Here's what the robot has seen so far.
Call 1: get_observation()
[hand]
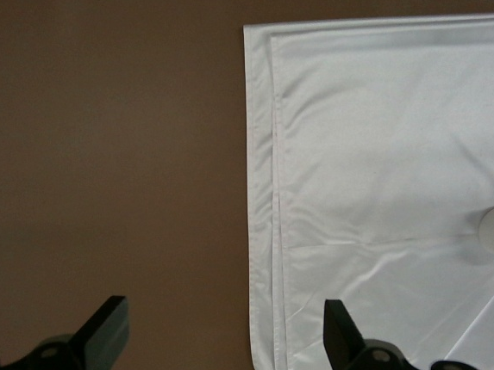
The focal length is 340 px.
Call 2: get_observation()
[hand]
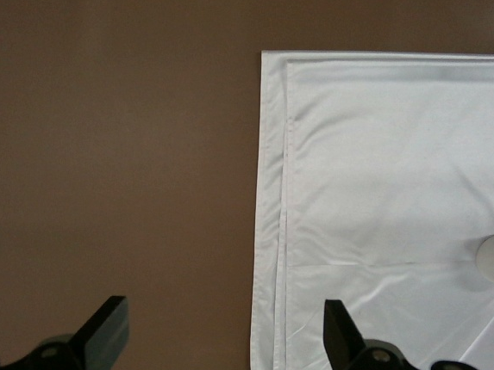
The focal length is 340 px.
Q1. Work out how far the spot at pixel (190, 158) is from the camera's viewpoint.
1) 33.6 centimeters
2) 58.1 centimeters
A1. 2

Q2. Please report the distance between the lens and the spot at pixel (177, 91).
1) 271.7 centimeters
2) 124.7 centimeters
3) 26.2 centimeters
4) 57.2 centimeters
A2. 4

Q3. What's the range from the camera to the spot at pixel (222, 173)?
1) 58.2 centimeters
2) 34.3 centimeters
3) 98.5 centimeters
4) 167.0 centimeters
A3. 1

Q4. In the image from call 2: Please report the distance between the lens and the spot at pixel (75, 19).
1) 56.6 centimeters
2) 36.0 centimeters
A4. 1

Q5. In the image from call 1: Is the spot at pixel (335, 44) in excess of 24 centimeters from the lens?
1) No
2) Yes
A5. 2

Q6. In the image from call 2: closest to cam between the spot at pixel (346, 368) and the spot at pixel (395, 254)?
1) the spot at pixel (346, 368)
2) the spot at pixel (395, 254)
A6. 1

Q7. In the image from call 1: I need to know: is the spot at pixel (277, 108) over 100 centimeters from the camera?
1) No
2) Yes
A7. 1

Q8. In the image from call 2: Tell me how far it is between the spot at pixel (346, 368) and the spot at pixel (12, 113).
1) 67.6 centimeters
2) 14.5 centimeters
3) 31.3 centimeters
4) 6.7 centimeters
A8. 1

